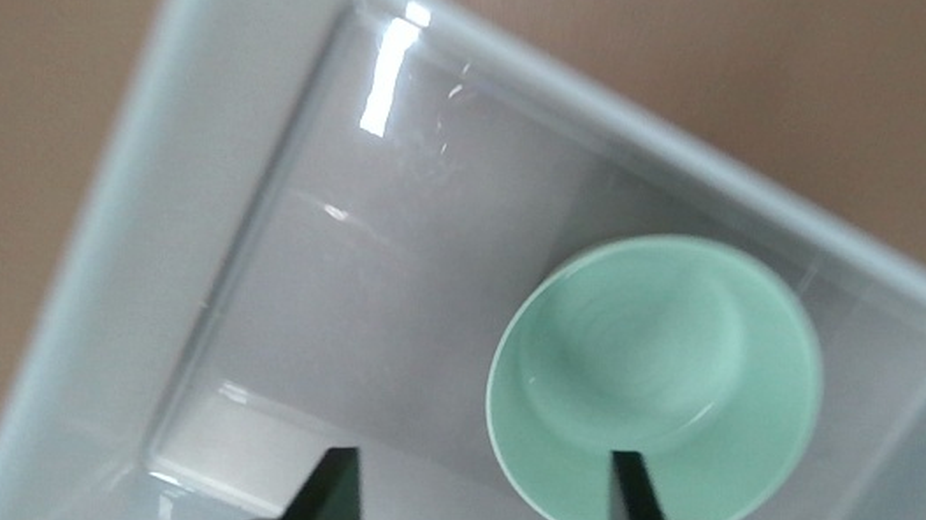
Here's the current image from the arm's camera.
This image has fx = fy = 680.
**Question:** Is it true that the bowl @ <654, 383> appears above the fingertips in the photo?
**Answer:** yes

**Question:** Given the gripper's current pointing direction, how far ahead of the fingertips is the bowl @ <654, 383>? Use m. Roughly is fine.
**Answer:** 0.11

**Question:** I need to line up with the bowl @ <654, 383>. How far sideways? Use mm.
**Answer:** right: 61

